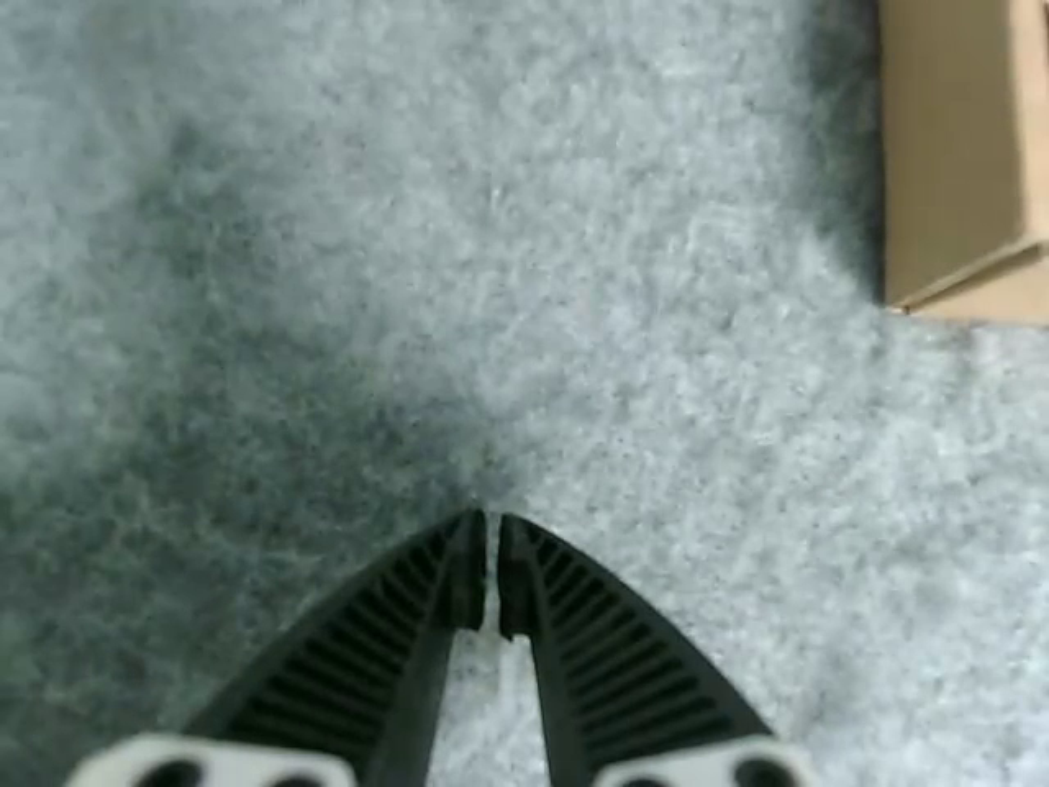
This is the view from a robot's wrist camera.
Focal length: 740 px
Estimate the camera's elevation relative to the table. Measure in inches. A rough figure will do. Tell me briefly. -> The camera is at 5 in.
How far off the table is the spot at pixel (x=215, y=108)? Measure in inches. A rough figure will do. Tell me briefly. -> Its height is 0 in.
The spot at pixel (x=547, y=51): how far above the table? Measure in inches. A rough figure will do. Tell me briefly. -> It's 0 in up.
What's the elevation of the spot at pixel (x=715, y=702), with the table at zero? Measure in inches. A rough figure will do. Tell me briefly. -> Its height is 2 in.
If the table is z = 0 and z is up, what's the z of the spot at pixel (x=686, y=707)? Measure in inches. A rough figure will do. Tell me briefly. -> Its height is 2 in.
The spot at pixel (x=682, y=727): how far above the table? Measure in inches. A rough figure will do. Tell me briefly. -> It's 2 in up.
